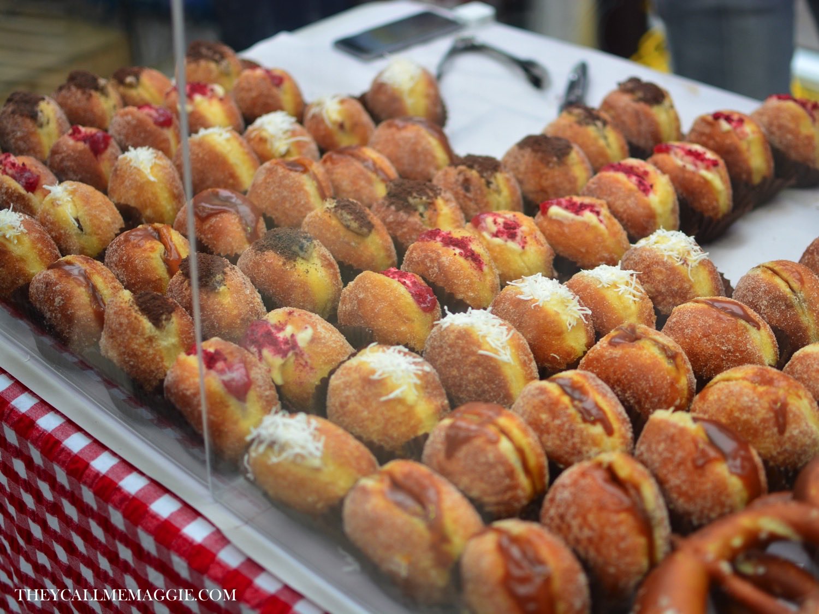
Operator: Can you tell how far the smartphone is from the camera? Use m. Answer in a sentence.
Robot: The distance from the camera to the smartphone comes out to 1.39 m.
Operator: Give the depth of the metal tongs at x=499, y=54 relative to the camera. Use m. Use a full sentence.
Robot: The image puts the metal tongs at x=499, y=54 at a depth of 1.35 m.
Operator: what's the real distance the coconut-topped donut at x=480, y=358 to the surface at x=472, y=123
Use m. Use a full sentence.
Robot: Taking depth into account, the coconut-topped donut at x=480, y=358 and the surface at x=472, y=123 are 0.48 m apart.
